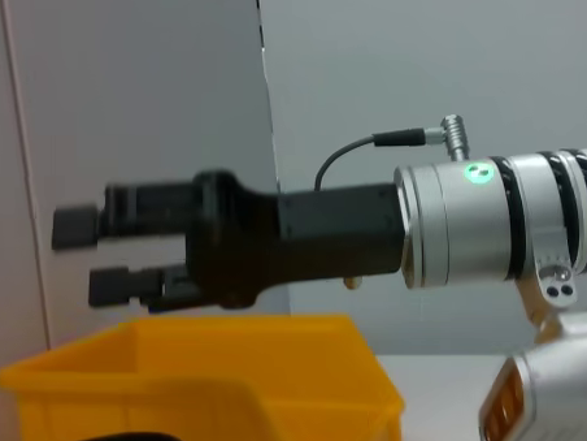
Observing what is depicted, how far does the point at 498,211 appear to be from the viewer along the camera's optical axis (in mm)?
366

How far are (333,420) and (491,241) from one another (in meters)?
0.23

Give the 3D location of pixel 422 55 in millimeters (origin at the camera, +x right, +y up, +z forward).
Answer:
(149, 191, 905)

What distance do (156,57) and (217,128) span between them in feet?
0.39

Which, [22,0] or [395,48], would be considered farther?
[395,48]

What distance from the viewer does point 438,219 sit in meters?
0.37

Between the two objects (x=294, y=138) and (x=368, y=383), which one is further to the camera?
(x=294, y=138)

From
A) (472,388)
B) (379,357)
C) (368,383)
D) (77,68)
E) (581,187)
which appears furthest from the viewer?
(379,357)

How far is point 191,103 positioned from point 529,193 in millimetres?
467

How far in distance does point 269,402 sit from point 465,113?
0.47m

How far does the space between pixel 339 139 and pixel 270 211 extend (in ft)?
1.86

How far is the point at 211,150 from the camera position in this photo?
803 mm

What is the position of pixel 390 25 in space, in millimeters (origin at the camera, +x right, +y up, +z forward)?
(112, 226, 908)

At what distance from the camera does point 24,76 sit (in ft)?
1.86

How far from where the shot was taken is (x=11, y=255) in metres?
0.55

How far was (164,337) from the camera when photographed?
1.972ft

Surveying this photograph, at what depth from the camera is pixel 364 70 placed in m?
0.92

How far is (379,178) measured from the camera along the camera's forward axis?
0.93m

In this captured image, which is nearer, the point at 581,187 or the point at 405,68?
the point at 581,187

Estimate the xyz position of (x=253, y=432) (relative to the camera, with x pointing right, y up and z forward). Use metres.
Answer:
(-0.021, -0.114, 0.431)

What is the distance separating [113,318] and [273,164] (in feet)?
1.15

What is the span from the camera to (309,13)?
0.92 meters

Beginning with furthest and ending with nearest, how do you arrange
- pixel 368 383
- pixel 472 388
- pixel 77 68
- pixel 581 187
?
pixel 472 388 > pixel 77 68 > pixel 368 383 > pixel 581 187
